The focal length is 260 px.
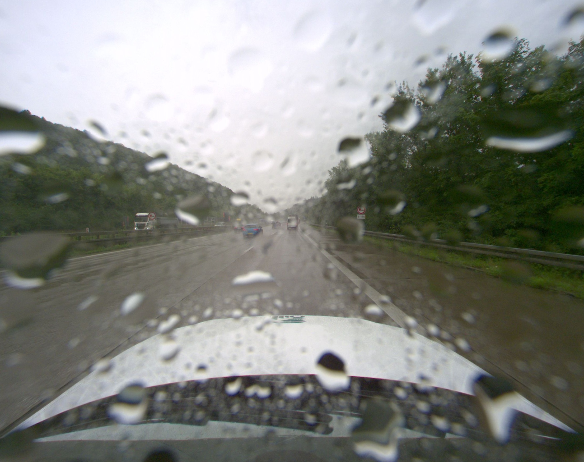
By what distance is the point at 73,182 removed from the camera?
136 feet

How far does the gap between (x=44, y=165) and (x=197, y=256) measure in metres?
53.2

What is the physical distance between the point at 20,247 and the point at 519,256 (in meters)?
17.6

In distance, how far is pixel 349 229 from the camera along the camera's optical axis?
2333 centimetres

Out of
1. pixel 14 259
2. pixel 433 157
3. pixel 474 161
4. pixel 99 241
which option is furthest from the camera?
pixel 433 157

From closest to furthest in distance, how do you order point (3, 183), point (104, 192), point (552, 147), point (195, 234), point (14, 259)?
1. point (552, 147)
2. point (14, 259)
3. point (195, 234)
4. point (3, 183)
5. point (104, 192)

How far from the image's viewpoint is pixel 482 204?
13.5 m

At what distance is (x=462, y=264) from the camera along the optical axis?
8.35 m

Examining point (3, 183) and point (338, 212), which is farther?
point (3, 183)

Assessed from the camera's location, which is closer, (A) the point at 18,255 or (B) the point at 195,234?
(A) the point at 18,255

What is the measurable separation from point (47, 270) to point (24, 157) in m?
46.3

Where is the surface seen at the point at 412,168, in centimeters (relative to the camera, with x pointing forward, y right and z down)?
(2182, 1011, -525)

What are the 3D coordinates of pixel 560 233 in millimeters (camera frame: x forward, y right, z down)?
(9917, 9848, 59)

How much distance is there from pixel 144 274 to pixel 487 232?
25.1 m

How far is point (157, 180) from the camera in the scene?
22601 mm

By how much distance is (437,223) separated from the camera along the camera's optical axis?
56.3ft

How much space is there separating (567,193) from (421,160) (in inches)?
359

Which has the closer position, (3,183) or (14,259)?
(14,259)

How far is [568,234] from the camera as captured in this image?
31.5 ft

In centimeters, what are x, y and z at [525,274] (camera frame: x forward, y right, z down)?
(637, 550, 101)

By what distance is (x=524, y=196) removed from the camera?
10.8 metres

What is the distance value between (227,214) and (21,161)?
106 feet

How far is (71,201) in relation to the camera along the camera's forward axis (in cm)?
4227
